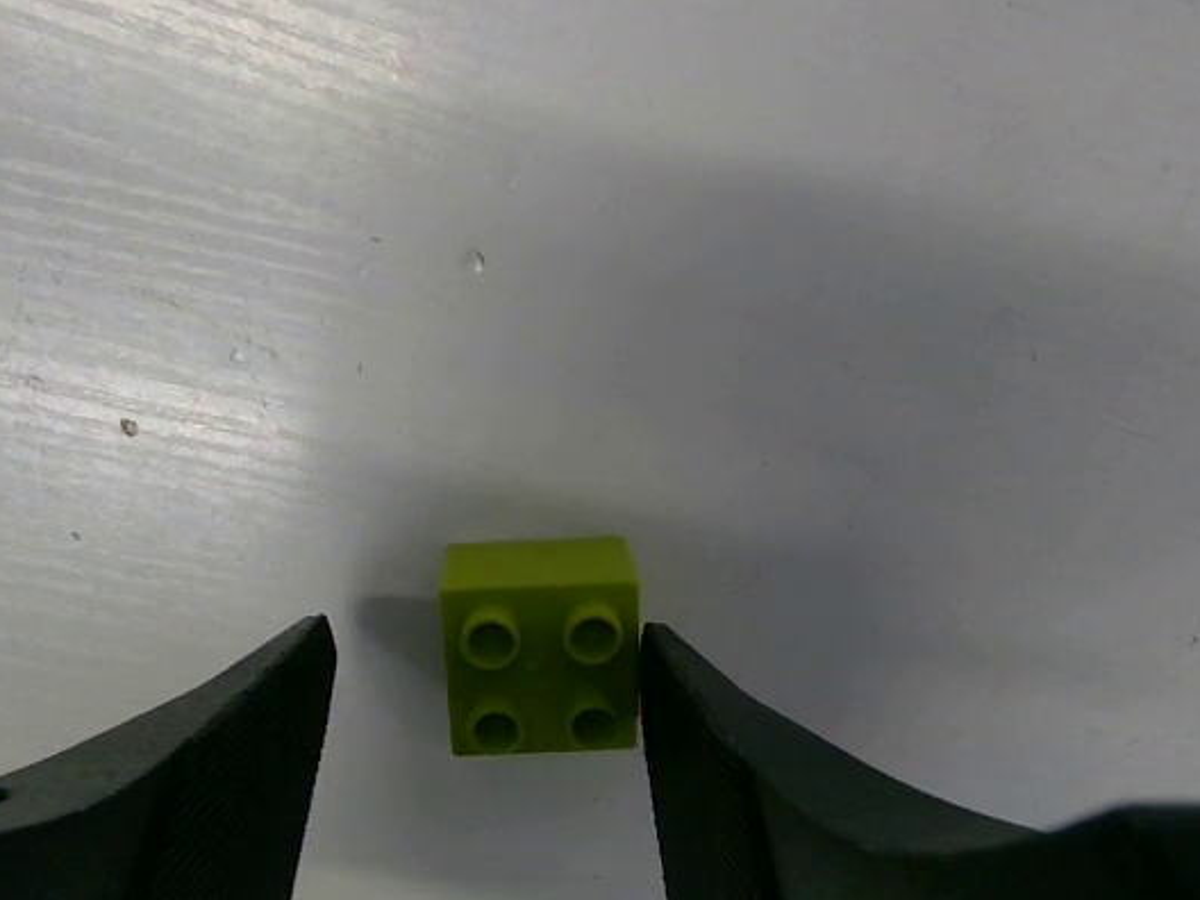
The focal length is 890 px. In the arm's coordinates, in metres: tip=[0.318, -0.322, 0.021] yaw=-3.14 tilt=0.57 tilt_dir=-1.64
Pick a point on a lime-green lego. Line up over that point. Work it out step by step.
Lime-green lego: at (542, 644)
Spot straight below the gripper: (481, 636)
Gap right in the image ≈ 0.009 m
Gap up in the image ≈ 0.004 m
Image right, in the arm's axes = (cos(yaw), sin(yaw)) = (cos(-3.14), sin(-3.14)) = (-1.000, -0.002)
Image up, in the arm's axes = (-sin(yaw), cos(yaw)) = (0.002, -1.000)
Move = gap right × image right + gap up × image up = 0.009 × (-1.000, -0.002) + 0.004 × (0.002, -1.000) = (-0.009, -0.004) m
New position = tip + move = (0.318, -0.322) + (-0.009, -0.004) = (0.309, -0.326) m
Length of the move = √((-0.009)² + (-0.004)²) = 0.010 m
Already lined up (within 0.02 m)? 0.010 < 0.02, so yes
